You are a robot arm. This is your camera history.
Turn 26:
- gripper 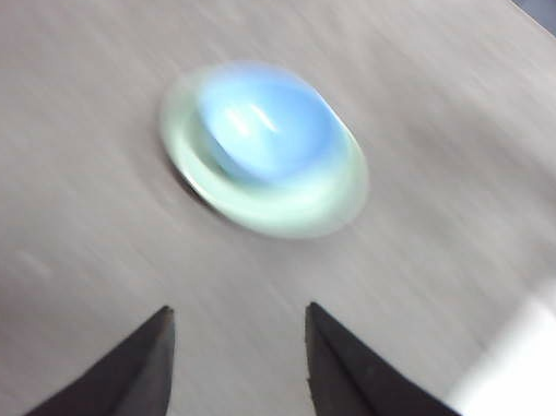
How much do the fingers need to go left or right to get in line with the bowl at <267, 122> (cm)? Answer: right: 2.6 cm
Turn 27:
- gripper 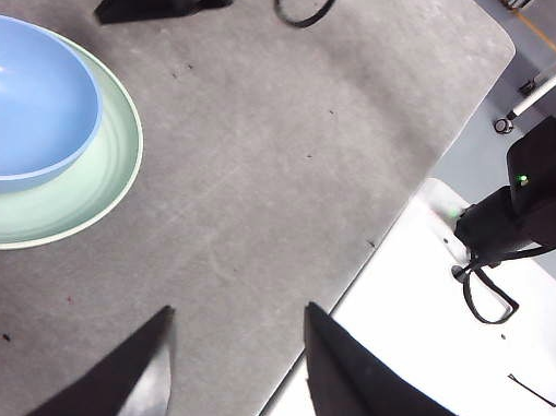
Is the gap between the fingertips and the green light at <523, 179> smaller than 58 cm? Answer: yes
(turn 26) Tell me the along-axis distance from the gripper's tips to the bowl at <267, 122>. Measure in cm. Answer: 41.7 cm
